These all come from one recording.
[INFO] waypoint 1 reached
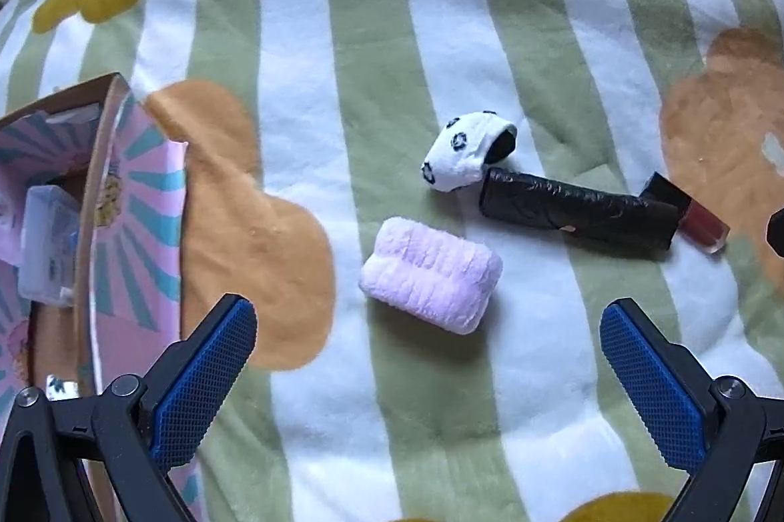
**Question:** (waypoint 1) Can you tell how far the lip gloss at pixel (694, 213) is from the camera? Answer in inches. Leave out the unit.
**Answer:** 10.0

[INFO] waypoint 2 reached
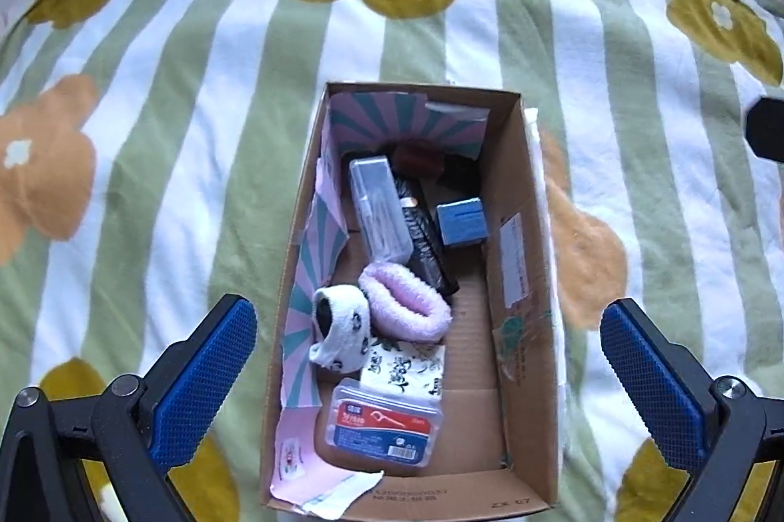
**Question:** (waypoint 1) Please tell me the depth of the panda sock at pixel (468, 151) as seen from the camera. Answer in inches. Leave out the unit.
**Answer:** 9.1

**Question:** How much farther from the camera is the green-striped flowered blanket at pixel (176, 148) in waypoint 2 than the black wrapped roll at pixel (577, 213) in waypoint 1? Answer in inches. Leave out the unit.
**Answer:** 4.5

